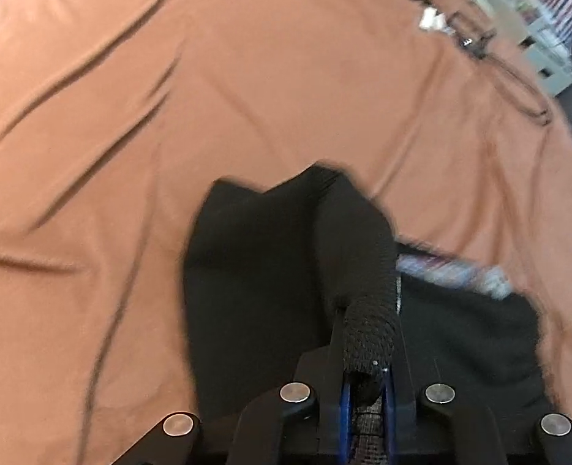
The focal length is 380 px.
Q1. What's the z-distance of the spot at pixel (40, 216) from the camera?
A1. 19.1 cm

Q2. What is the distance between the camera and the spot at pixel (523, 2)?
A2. 116.6 cm

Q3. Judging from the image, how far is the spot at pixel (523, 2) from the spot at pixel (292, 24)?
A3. 148.7 cm

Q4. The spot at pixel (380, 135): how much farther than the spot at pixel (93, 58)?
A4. 9.3 cm

